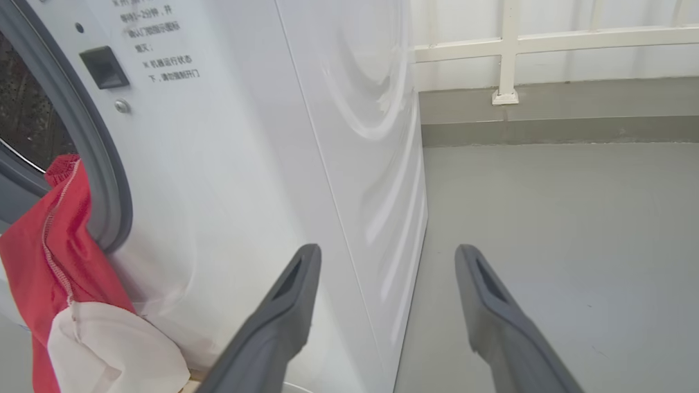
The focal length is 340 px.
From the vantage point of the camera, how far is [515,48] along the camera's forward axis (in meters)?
0.779

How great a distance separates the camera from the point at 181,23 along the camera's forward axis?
0.141 meters

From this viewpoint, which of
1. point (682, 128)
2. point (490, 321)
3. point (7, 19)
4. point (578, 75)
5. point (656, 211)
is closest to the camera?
point (490, 321)

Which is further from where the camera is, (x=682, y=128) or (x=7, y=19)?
(x=682, y=128)

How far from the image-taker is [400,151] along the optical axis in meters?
0.422

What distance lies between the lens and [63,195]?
315 mm

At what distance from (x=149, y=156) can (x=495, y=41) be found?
2.667ft

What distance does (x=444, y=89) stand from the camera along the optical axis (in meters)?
0.950

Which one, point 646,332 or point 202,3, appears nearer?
point 202,3

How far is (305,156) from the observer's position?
0.676 feet

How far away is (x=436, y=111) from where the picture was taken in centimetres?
90.8

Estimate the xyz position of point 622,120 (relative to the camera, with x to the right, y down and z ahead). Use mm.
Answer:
(631, -175, 722)

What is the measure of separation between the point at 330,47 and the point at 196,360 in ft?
1.184

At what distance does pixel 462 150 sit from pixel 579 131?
27.8 centimetres

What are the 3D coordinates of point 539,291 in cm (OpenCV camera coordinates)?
(30.0, 15.1, 50.7)

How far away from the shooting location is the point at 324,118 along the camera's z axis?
0.737 feet

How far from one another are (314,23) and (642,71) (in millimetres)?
1037

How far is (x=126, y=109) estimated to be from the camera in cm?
20.3

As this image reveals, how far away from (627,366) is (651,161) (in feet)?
1.697

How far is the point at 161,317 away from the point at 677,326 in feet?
2.093

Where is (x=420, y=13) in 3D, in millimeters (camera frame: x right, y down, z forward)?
(175, -451, 821)

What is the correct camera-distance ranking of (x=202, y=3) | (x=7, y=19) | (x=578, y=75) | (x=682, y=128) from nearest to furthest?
(x=202, y=3) < (x=7, y=19) < (x=682, y=128) < (x=578, y=75)

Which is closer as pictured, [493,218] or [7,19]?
[7,19]
